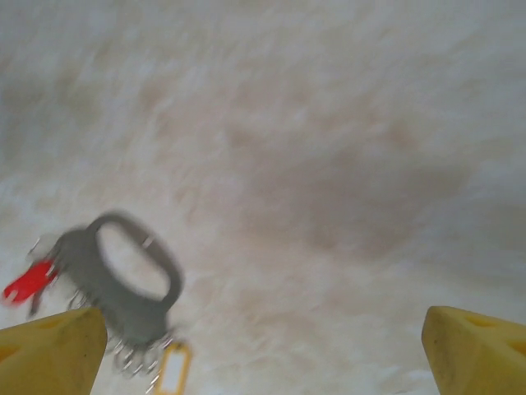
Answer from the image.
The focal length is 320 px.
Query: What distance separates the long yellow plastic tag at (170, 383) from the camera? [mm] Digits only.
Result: 260
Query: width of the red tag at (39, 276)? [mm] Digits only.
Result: 22
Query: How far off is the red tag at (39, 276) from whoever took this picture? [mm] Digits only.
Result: 307
